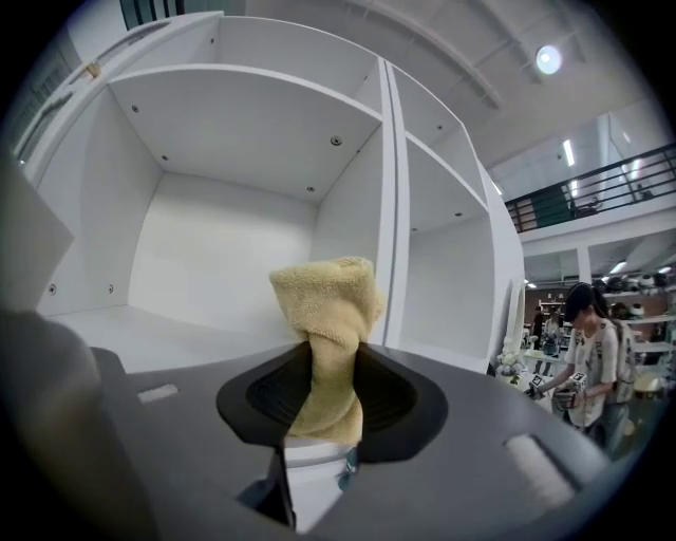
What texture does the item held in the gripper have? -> Soft and fuzzy, like terry cloth
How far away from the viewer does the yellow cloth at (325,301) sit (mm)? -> 97 mm
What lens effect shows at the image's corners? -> Dark, rounded fisheye vignetting
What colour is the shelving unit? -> White
